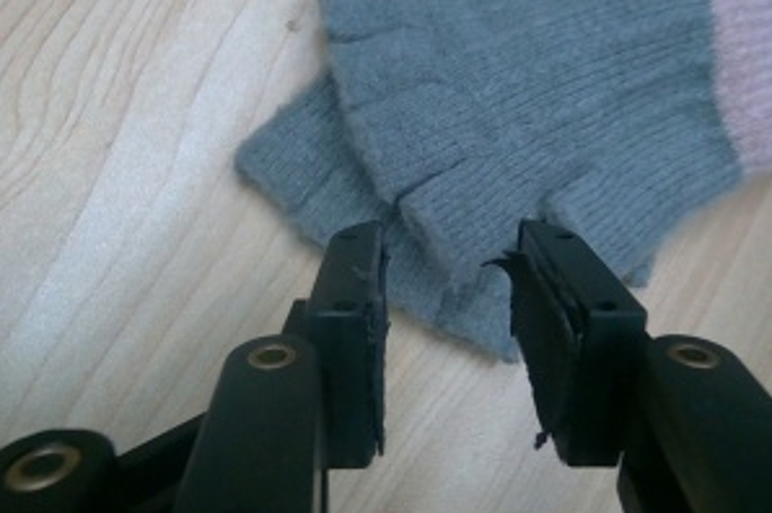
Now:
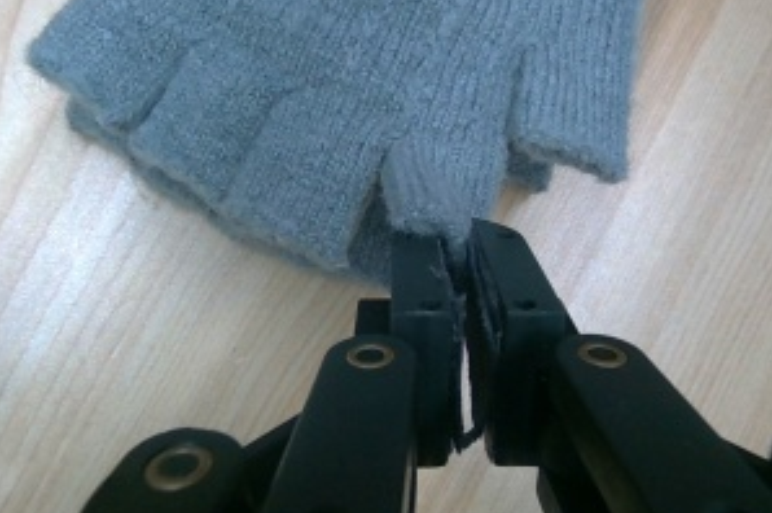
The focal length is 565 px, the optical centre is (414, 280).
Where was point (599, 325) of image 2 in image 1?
hidden
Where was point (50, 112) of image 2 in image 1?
[218, 172]
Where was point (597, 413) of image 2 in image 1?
on the gripper
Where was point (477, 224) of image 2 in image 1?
on the gripper
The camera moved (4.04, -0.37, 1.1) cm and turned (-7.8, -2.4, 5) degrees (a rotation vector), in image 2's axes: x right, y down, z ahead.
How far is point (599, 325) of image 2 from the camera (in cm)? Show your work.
Same point in image 1: hidden, so can't triangulate
Estimated depth ≈ 15.3 cm
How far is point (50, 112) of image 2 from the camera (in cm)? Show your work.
Same point in image 1: (218, 172)
Lens distortion: small
With the camera's turn undone = (218, 172) rotated by (7.8, 2.4, -5) degrees = (226, 109)
Disparity in x = 226 - 50 = 176 px
Pixels from centre = 226 - 414 = -188 px
Depth = (focal length · move right - pixels from centre · move ahead) / disparity = (565 · 4.04 - (-188) · 1.1) / 176 = (2282.6 - (-206.8)) / 176 = 2489.4 / 176 = 14.1 cm
